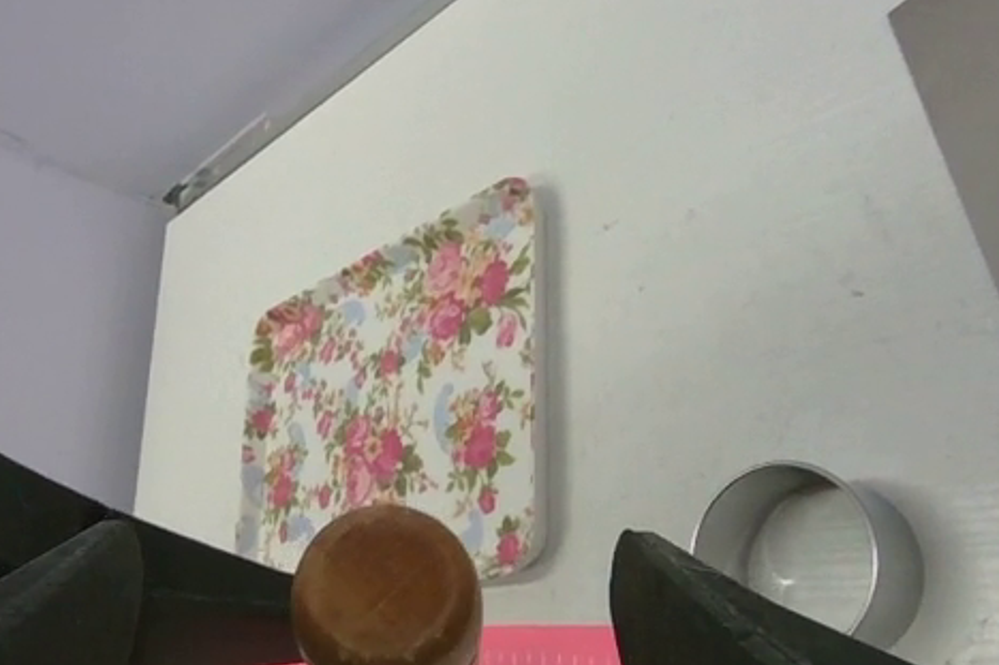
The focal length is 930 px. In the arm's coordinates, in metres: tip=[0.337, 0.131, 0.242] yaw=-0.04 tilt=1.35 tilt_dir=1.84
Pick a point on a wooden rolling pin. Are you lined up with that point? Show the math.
Wooden rolling pin: pixel (388, 582)
Spot straight below the gripper: (996, 634)
Gap right in the image ≈ 0.013 m (measured in the arm's xy plane; from this camera angle, the point appears left of the landing spot)
Gap up in the image ≈ -0.008 m (measured in the arm's xy plane; from this camera angle, the point appears above the landing spot)
Image right, in the arm's axes = (cos(yaw), sin(yaw)) = (cos(-0.04), sin(-0.04)) = (0.999, -0.040)
Image up, in the arm's axes = (-sin(yaw), cos(yaw)) = (0.040, 0.999)
Move = gap right × image right + gap up × image up = 0.013 × (0.999, -0.040) + (-0.008) × (0.040, 0.999) = (0.013, -0.009) m
New position = tip + move = (0.337, 0.131) + (0.013, -0.009) = (0.350, 0.122) m
Length of the move = √(0.013² + (-0.009)²) = 0.016 m
Lined up (within 0.02 m)? 0.016 < 0.02, so yes
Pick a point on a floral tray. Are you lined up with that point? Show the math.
Floral tray: pixel (394, 356)
Spot straight below the gripper: (996, 634)
Gap right in the image ≈ -0.303 m
Gap up in the image ≈ 0.195 m
Image right, in the arm's axes = (cos(yaw), sin(yaw)) = (cos(-0.04), sin(-0.04)) = (0.999, -0.040)
Image up, in the arm's axes = (-sin(yaw), cos(yaw)) = (0.040, 0.999)
Move = gap right × image right + gap up × image up = -0.303 × (0.999, -0.040) + 0.195 × (0.040, 0.999) = (-0.295, 0.207) m
New position = tip + move = (0.337, 0.131) + (-0.295, 0.207) = (0.042, 0.338) m
Length of the move = √((-0.295)² + 0.207²) = 0.360 m
Lined up (within 0.02 m)? 0.360 ≥ 0.02, so no
